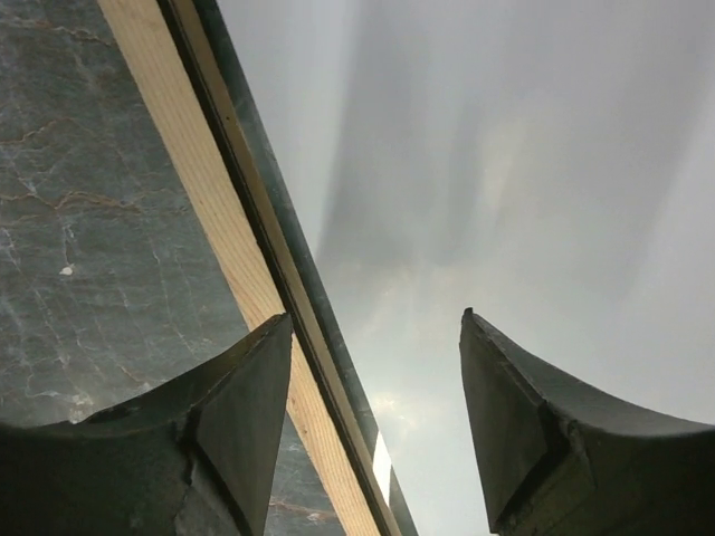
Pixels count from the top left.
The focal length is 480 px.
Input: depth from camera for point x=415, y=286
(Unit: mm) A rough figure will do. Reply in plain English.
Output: The estimated depth of point x=415, y=286 from the camera is 181 millimetres.
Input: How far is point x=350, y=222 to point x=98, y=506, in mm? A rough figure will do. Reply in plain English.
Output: Point x=350, y=222 and point x=98, y=506 sit about 128 millimetres from each other.
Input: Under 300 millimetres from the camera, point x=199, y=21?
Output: Yes
